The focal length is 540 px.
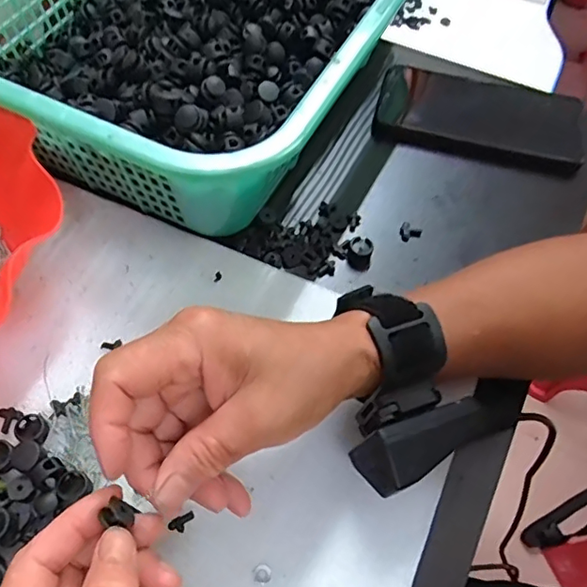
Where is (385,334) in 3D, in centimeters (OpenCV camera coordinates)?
(4.2, 2.1, 25.4)

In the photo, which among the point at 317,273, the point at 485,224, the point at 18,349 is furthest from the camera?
the point at 485,224

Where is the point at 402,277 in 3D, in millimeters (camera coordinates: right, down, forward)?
(74, -9, 382)

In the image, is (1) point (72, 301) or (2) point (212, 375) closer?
(2) point (212, 375)

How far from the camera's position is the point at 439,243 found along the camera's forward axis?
0.398 metres

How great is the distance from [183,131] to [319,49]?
0.160m

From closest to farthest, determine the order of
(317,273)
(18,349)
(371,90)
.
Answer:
(18,349)
(317,273)
(371,90)

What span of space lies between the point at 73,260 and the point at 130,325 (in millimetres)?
68

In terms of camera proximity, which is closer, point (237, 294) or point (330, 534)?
point (330, 534)

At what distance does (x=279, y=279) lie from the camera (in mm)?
361

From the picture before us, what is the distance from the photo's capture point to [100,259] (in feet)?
1.169

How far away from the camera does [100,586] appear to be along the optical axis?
17.6 cm

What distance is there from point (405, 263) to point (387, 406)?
14.9 centimetres

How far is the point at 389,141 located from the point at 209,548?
1.126 feet

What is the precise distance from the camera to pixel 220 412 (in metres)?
0.216

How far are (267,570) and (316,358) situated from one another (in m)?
0.120

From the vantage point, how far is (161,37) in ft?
1.380

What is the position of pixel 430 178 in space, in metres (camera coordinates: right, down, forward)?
(0.105, -0.086, 0.436)

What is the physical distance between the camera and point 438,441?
268 mm

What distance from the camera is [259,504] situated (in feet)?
0.911

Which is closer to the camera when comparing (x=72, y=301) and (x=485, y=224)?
(x=72, y=301)

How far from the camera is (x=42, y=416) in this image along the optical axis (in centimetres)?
29.1
